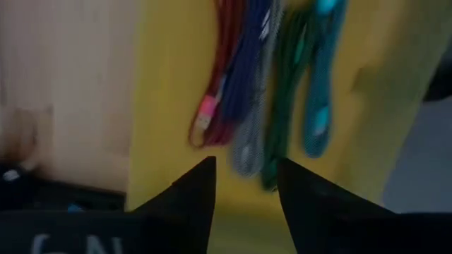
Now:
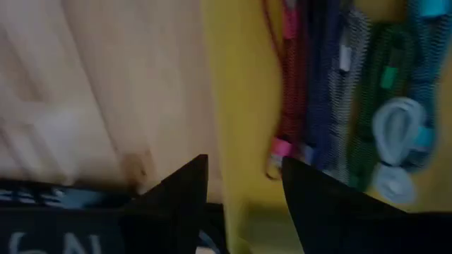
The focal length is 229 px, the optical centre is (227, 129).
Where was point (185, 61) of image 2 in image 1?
[120, 9]
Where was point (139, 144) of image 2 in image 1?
[40, 99]
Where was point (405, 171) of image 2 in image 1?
[312, 156]
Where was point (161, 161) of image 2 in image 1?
[63, 127]
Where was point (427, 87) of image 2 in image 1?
[326, 71]
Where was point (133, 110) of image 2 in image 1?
[45, 53]
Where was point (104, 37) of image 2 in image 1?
out of view
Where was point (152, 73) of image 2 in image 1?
[80, 13]
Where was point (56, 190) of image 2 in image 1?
out of view
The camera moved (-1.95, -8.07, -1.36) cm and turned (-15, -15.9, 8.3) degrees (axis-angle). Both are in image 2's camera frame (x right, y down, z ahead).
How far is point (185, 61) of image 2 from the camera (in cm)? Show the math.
Same point in image 1: (120, 9)
Lens distortion: small
Corrected for the turn = (120, 9) rotated by (15, 15.9, -8.3) degrees = (157, -48)
Disparity in y = -48 - 61 = -109 px
Pixels from centre = -48 - 129 = -177 px
Depth = (focal length * move down - pixels from centre * move ahead) / disparity = (229 * (-8.07) - (-177) * (-1.36)) / (-109) = (-1848.03 - 240.72) / (-109) = -2088.75 / (-109) = 19.2 cm
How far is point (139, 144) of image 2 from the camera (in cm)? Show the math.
Same point in image 1: (40, 99)
Lens distortion: small
Corrected for the turn = (40, 99) rotated by (15, 15.9, -8.3) degrees = (116, 66)
Disparity in y = 66 - 144 = -78 px
Pixels from centre = 66 - 129 = -63 px
Depth = (focal length * move down - pixels from centre * move ahead) / disparity = (229 * (-8.07) - (-63) * (-1.36)) / (-78) = (-1848.03 - 85.68) / (-78) = -1933.71 / (-78) = 24.8 cm
